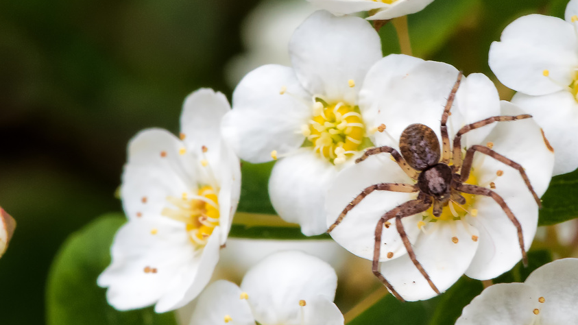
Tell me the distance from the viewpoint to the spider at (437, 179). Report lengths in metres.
0.075 metres
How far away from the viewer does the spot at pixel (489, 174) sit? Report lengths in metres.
0.073 metres
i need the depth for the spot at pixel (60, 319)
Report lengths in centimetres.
8.8 centimetres
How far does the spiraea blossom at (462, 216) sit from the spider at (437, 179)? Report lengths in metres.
0.002 metres
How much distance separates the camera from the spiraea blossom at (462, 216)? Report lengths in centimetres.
7.5 centimetres
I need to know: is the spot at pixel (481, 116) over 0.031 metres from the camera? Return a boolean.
true
